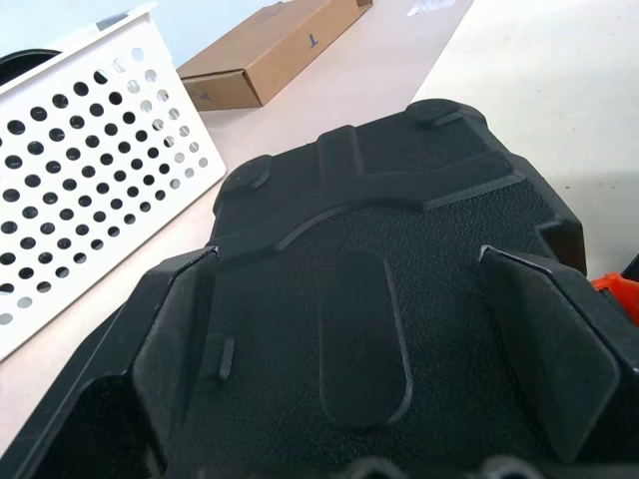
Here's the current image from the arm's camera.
Estimate how far the surface at (431,198) lies from the surface at (319,323) in the physical scene. Use mm. Just the number. 56
Say how much deeper the surface at (30,124) sits than the surface at (431,198). Use mm. Just the number. 97
In the actual world, the surface at (134,200) is how far from the surface at (472,440), in mm? Just the number. 265
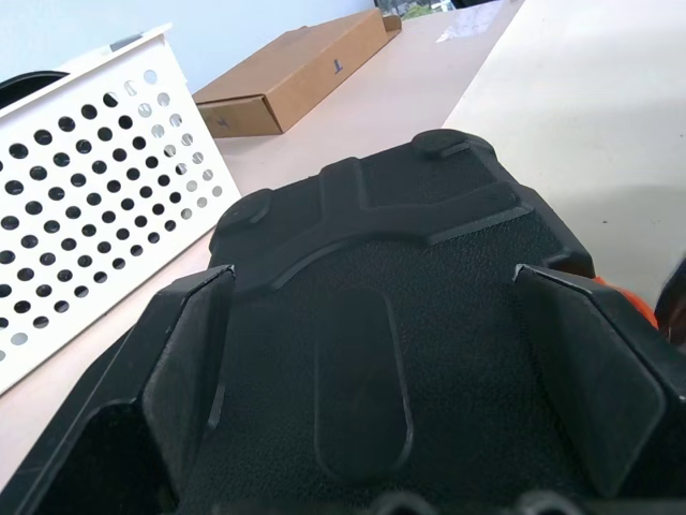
Estimate how far the surface at (532,339) lies from the surface at (546,85) in the physical scene. Use mm. Just the number. 274
Say how much deeper the surface at (453,203) sits than the surface at (488,314). Use mm. Just the number. 37
In the actual world, the surface at (283,287) is how far from the surface at (453,203), in mm? Just the number. 60
